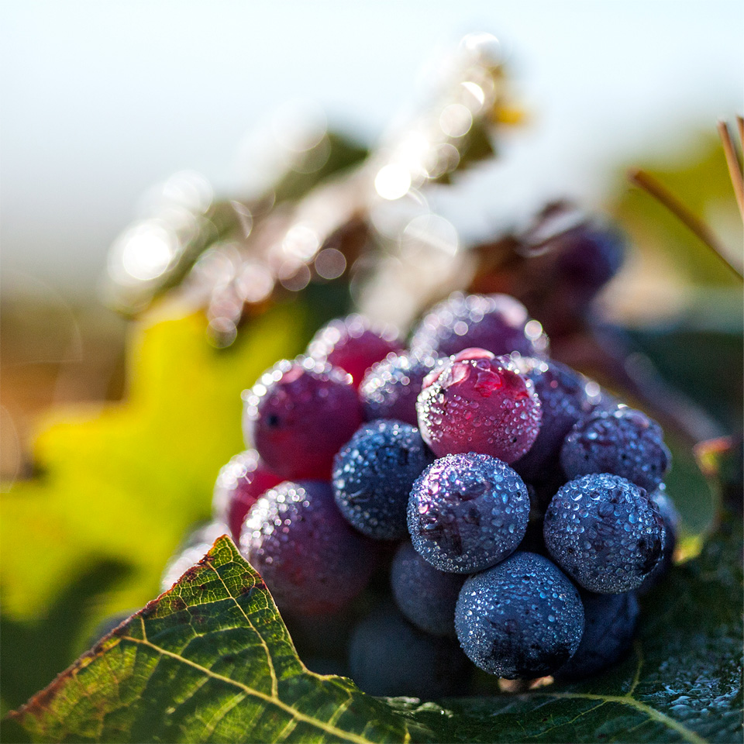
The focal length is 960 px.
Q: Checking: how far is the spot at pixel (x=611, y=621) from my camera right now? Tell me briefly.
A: Around 115 mm.
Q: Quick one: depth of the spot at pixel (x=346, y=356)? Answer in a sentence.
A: I'd estimate 139 mm.
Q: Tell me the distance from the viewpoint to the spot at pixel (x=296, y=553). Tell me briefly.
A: Close to 118 mm.
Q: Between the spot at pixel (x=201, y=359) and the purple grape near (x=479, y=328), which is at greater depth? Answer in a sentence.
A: The spot at pixel (x=201, y=359) is deeper.
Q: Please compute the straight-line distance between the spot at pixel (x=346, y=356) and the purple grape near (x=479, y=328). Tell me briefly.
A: Estimated: 20 mm.
